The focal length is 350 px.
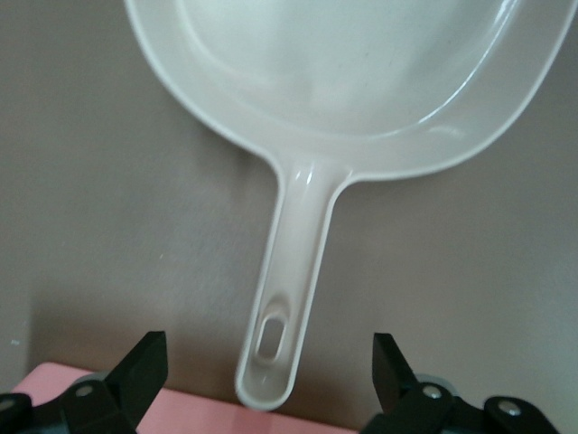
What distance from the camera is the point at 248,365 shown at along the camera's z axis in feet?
0.622

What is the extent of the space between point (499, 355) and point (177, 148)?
314 mm

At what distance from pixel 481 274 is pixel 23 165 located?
33.9cm

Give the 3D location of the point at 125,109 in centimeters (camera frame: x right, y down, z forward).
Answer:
(-10.5, -7.0, 21.9)

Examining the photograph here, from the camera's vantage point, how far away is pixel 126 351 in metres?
0.284

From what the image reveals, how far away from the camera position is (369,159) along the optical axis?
7.92 inches

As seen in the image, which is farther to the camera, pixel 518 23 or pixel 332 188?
pixel 518 23

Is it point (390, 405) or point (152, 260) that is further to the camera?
point (152, 260)

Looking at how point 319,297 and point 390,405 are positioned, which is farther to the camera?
point 319,297

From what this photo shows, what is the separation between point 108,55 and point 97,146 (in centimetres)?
5.6

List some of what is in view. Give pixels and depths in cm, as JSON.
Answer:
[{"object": "handle", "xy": [287, 299], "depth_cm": 19.0}]

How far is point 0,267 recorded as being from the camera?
0.832 ft

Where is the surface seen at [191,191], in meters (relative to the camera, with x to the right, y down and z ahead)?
(-0.069, -0.020, 0.240)

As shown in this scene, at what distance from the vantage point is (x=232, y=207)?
24.5 cm

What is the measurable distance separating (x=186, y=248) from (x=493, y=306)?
0.248 m

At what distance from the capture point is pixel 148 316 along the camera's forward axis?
0.273 metres

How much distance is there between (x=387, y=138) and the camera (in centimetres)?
22.5

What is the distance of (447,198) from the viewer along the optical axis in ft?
0.820
